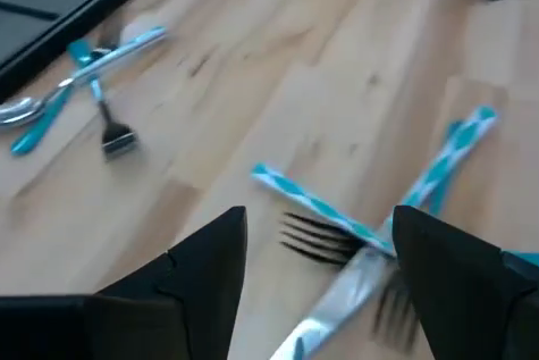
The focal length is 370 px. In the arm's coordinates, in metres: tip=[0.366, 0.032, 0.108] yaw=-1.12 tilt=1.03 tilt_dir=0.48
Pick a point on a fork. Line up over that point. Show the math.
Fork: at (318, 240)
Going straight down, the gripper lands at: (317, 328)
Error right in the picture ~ 0.003 m
Error up in the picture ~ 0.051 m
Picture right, in the arm's axes = (cos(yaw), sin(yaw)) = (cos(-1.12), sin(-1.12)) = (0.436, -0.900)
Picture up, in the arm's axes = (-sin(yaw), cos(yaw)) = (0.900, 0.436)
Move = error right * picture right + error up * picture up = 0.003 * (0.436, -0.900) + 0.051 * (0.900, 0.436) = (0.047, 0.020) m
New position = tip + move = (0.366, 0.032) + (0.047, 0.020) = (0.413, 0.052) m
Length of the move = sqrt(0.047**2 + 0.020**2) = 0.051 m
Lined up to begin with (within 0.02 m)? 0.051 >= 0.02, so no
